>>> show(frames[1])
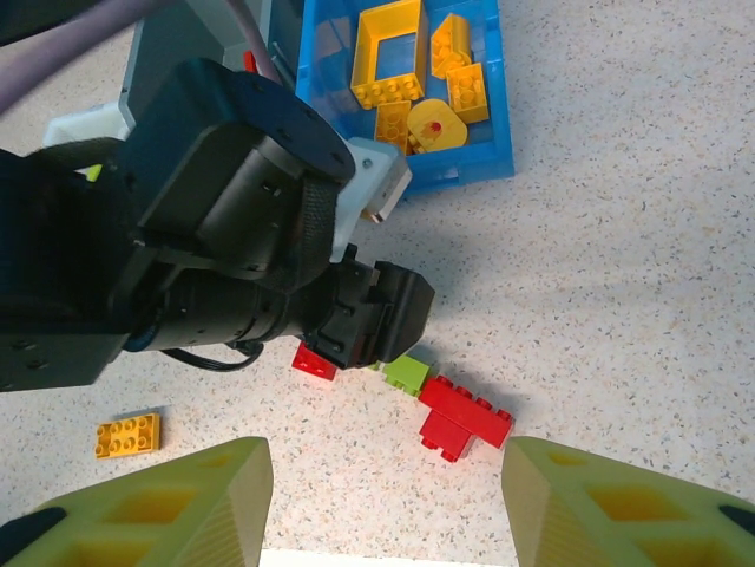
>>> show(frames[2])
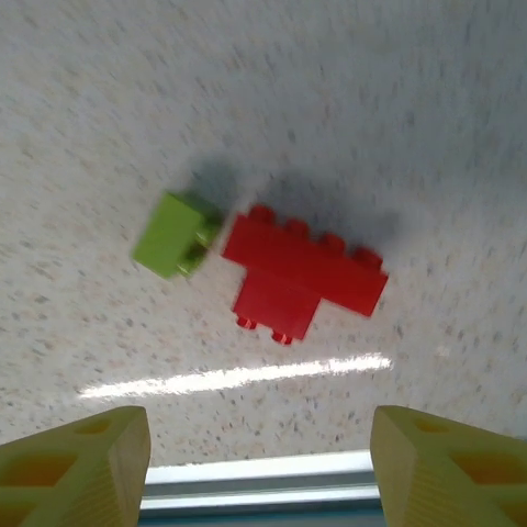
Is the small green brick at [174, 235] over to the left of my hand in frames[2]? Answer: Yes.
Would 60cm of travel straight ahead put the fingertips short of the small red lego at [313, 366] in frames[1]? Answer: No.
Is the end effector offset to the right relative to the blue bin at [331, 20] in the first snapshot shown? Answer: Yes.
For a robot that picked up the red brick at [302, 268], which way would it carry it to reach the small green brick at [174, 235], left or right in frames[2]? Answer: Left.
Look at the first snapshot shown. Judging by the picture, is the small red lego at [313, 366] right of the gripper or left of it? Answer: Left.
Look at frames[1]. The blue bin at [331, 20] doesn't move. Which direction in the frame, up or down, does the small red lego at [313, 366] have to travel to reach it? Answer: Up.
